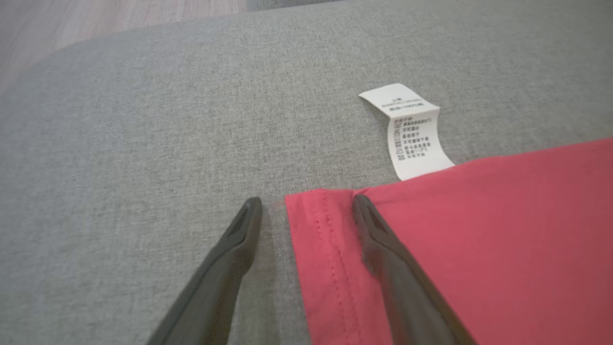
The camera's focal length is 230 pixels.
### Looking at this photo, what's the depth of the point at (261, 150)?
about 11.5 cm

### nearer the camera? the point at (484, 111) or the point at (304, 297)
the point at (304, 297)

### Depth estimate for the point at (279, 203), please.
about 10.4 cm

